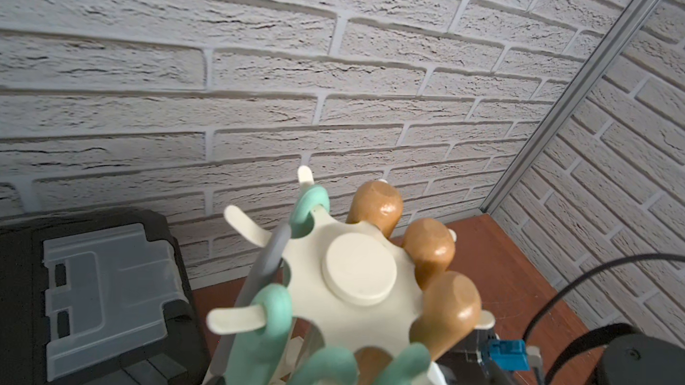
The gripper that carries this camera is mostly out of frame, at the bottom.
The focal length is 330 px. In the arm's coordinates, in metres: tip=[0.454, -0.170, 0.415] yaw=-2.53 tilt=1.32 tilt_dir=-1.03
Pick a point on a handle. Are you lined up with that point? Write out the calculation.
Handle: at (371, 194)
Where the gripper would land, going straight down: below the picture
Gap right in the picture ≈ 0.000 m
Gap up in the picture ≈ 0.067 m
Picture right, in the arm's axes = (cos(yaw), sin(yaw)) = (cos(-2.53), sin(-2.53)) = (-0.819, -0.574)
Picture up, in the arm's axes = (-sin(yaw), cos(yaw)) = (0.574, -0.819)
Move = gap right × picture right + gap up × picture up = 0.000 × (-0.819, -0.574) + 0.067 × (0.574, -0.819) = (0.038, -0.055) m
Target = tip + move = (0.454, -0.170) + (0.038, -0.055) = (0.492, -0.225) m
Length of the move = √(0.038² + (-0.055)²) = 0.067 m
Lined up (within 0.02 m)? 0.067 ≥ 0.02, so no
